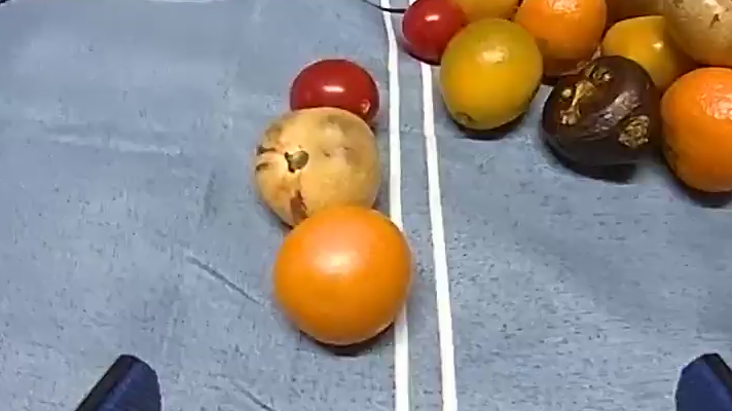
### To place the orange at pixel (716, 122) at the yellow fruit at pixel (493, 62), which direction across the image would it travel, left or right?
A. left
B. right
A.

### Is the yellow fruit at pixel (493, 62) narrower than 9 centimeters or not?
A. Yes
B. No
A.

